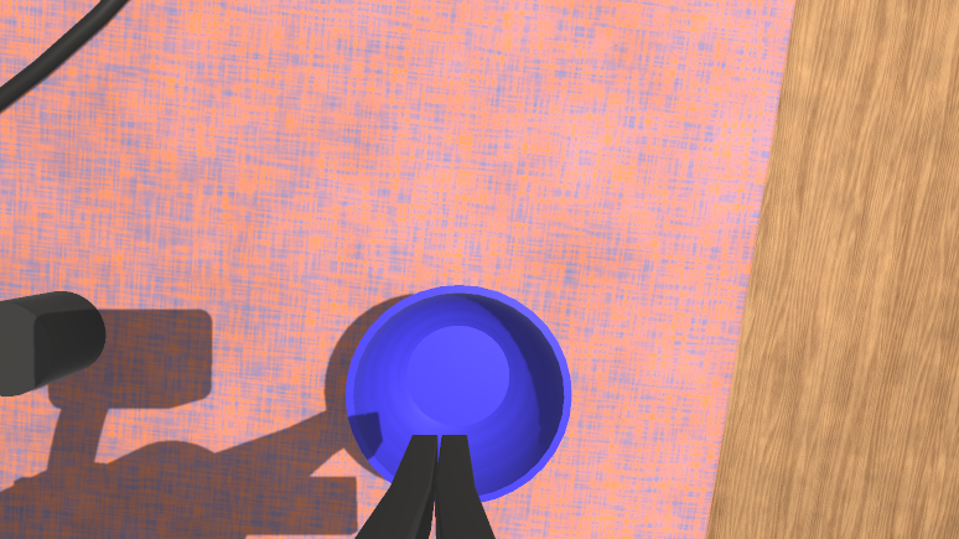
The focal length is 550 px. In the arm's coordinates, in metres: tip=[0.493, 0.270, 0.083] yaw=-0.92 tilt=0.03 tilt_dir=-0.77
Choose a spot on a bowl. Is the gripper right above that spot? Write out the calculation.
Bowl: at (461, 384)
Spot straight below the gripper: (444, 370)
Error right in the image ≈ 0.008 m
Error up in the image ≈ -0.006 m
Image right, in the arm's axes = (cos(yaw), sin(yaw)) = (cos(-0.92), sin(-0.92)) = (0.606, -0.796)
Image up, in the arm's axes = (-sin(yaw), cos(yaw)) = (0.796, 0.606)
Move = error right × image right + error up × image up = 0.008 × (0.606, -0.796) + (-0.006) × (0.796, 0.606) = (0.000, -0.010) m
Goal = tip + move = (0.493, 0.270) + (0.000, -0.010) = (0.493, 0.260) m
Length of the move = √(0.000² + (-0.010)²) = 0.010 m
Lined up (within 0.02 m)? 0.010 < 0.02, so yes
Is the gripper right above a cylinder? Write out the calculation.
Cylinder: at (29, 341)
Spot straight below the gripper: (444, 370)
Error right in the image ≈ -0.156 m
Error up in the image ≈ 0.021 m
Image right, in the arm's axes = (cos(yaw), sin(yaw)) = (cos(-0.92), sin(-0.92)) = (0.606, -0.796)
Image up, in the arm's axes = (-sin(yaw), cos(yaw)) = (0.796, 0.606)
Move = error right × image right + error up × image up = -0.156 × (0.606, -0.796) + 0.021 × (0.796, 0.606) = (-0.078, 0.137) m
Goal = tip + move = (0.493, 0.270) + (-0.078, 0.137) = (0.415, 0.407) m
Length of the move = √((-0.078)² + 0.137²) = 0.158 m
Lined up (within 0.02 m)? 0.158 ≥ 0.02, so no
